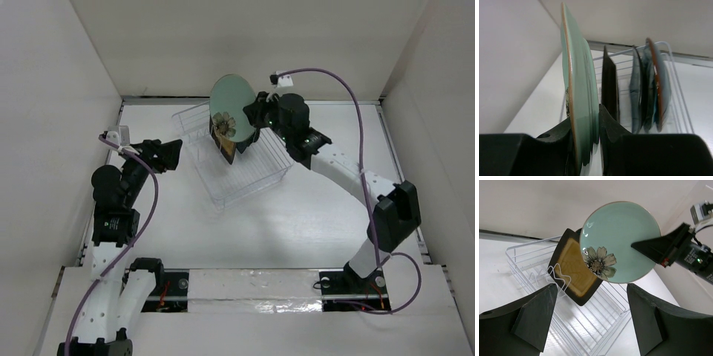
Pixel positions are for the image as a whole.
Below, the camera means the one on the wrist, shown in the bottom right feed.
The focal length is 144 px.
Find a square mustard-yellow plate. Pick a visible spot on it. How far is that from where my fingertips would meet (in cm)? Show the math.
Where the fingertips would meet: pixel (591, 285), depth ≈ 14.9 cm
Square mustard-yellow plate: pixel (574, 268), depth ≈ 46.9 cm
Ahead = object depth - fingertip depth = 46.9 - 14.9 = 32.0 cm
Right of the fingertips ≈ -6.6 cm
Down from the fingertips ≈ -2.3 cm
Straight-line distance = √(ahead² + right² + down²) = √(32.0² + (-6.6)² + (-2.3)²) = 32.8 cm
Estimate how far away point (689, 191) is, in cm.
77.8
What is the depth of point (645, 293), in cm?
11.1
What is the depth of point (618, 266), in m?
0.36
